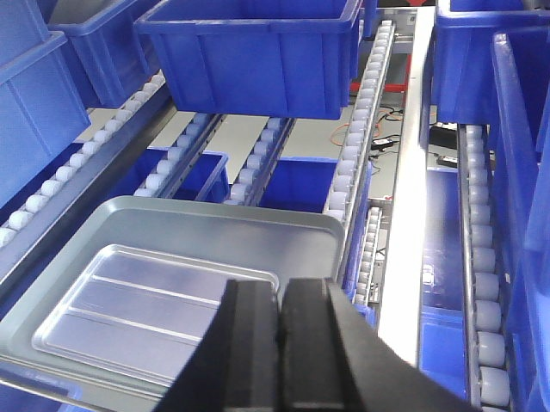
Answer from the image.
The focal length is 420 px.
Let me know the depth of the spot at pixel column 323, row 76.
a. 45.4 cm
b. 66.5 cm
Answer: b
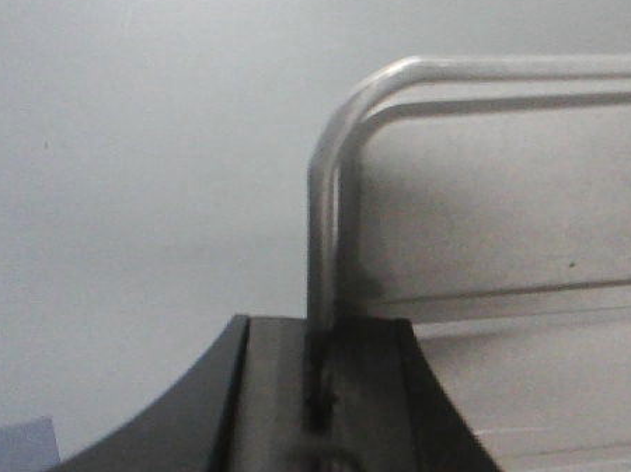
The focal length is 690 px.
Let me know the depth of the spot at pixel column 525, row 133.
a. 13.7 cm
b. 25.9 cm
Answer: a
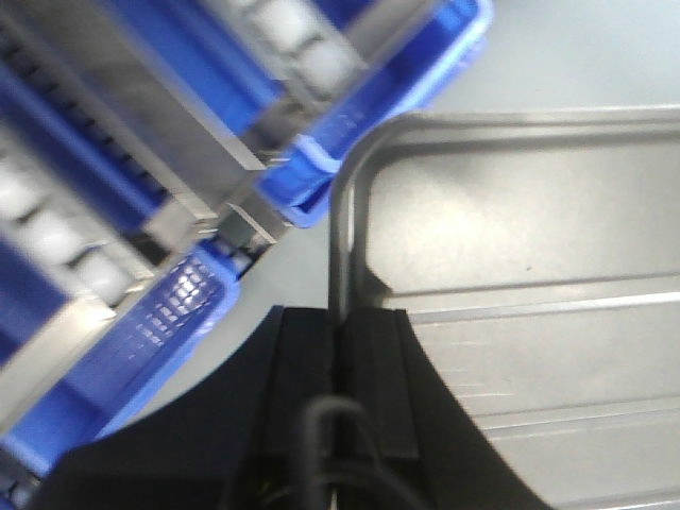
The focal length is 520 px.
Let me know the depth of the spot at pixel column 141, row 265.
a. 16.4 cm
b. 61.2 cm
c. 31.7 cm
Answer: c
